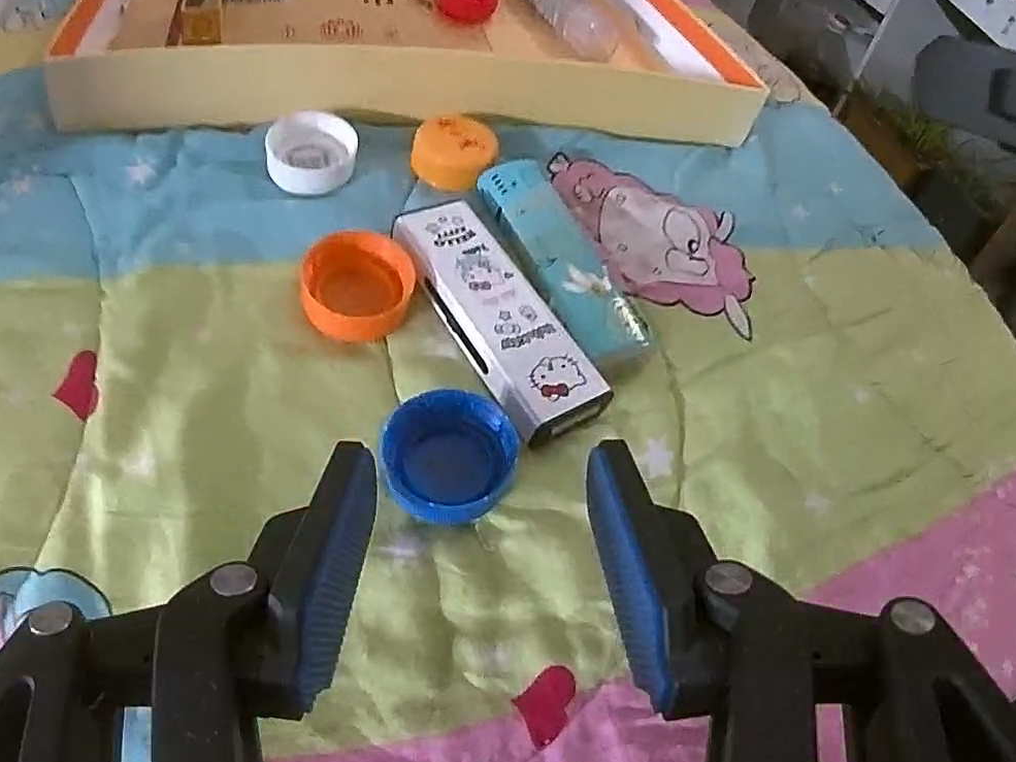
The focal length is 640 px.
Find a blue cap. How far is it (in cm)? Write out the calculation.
Position in the image: (450, 456)
Edge pixels: (379, 446), (514, 469)
Apparent span = sqrt((514 - 379)^2 + (469 - 446)^2) = 137 px
Physical span ≈ 3.0 cm
Depth = focal length * physical span / apparent span = 640 * 3.0 / 137 = 14.0 cm
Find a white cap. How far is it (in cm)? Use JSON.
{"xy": [310, 154], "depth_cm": 20.4}
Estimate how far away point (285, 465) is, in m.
0.14
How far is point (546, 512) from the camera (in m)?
0.14
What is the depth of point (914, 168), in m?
1.09
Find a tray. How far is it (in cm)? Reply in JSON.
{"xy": [391, 87], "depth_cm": 21.4}
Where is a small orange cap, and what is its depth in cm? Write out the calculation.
Position in the image: (455, 152)
Edge pixels: (412, 146), (496, 160)
Apparent span = sqrt((496 - 412)^2 + (160 - 146)^2) = 85 px
Physical span ≈ 2.9 cm
Depth = focal length * physical span / apparent span = 640 * 2.9 / 85 = 21.8 cm
